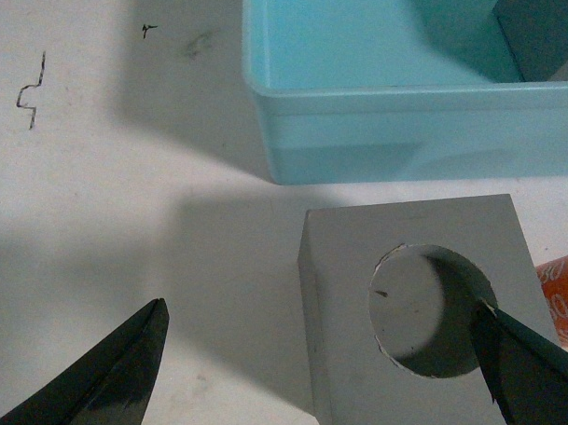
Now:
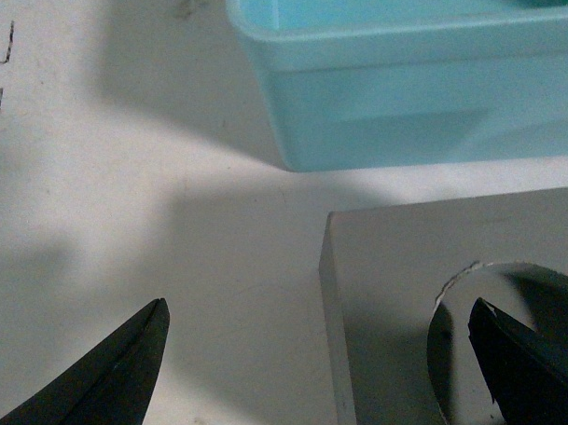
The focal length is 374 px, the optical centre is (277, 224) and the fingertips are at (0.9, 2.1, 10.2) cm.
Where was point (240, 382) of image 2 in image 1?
[234, 347]
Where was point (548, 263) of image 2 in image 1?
[448, 245]
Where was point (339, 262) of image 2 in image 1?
[312, 243]
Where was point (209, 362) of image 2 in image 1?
[209, 331]
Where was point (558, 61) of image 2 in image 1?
[470, 114]
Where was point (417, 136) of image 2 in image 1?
[372, 159]
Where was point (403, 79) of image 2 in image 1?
[359, 123]
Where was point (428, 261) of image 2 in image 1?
[370, 242]
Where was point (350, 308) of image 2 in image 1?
[318, 273]
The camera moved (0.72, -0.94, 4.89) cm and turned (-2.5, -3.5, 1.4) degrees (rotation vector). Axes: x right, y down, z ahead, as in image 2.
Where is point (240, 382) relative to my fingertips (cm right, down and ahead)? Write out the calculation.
In image 1: (234, 347)
Lens distortion: small
With the camera's turn undone = (234, 347) rotated by (2.5, 3.5, -1.4) degrees = (260, 329)
Disparity in y = 329 - 382 = -53 px
Pixels from centre = 329 - 224 = 105 px
Depth = (focal length * move down - pixels from centre * move ahead) / disparity = (374 * (-0.94) - 105 * 4.89) / (-53) = (-351.56 - 513.45) / (-53) = -865.01 / (-53) = 16.3 cm
Right of the camera = (x - centre x) * depth / focal length = (240 - 277) * 16.3 / 374 = -1.6 cm
Down from the camera = (y - centre y) * depth / focal length = (382 - 224) * 16.3 / 374 = 6.9 cm
Offset = (right, down, depth) - fingertips = (-1.6, 6.9, 16.3) - (0.9, 2.1, 10.2) = (-2.5, 4.8, 6.1) cm
Between the fingers? no
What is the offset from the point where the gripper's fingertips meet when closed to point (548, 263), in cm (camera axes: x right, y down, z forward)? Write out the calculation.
In image 1: (448, 245)
Lens distortion: small
With the camera's turn undone = (448, 245) rotated by (2.5, 3.5, -1.4) degrees = (476, 224)
Disparity in x = 476 - 548 = -72 px
Pixels from centre = 476 - 277 = 199 px
Depth = (focal length * move right - pixels from centre * move ahead) / disparity = (374 * 0.72 - 199 * 4.89) / (-72) = (269.28 - 973.11) / (-72) = -703.83 / (-72) = 9.8 cm
Right of the camera = (x - centre x) * depth / focal length = (548 - 277) * 9.8 / 374 = 7.1 cm
Down from the camera = (y - centre y) * depth / focal length = (263 - 224) * 9.8 / 374 = 1.0 cm
Offset = (right, down, depth) - fingertips = (7.1, 1.0, 9.8) - (0.9, 2.1, 10.2) = (6.2, -1.1, -0.4) cm
Between the fingers? no
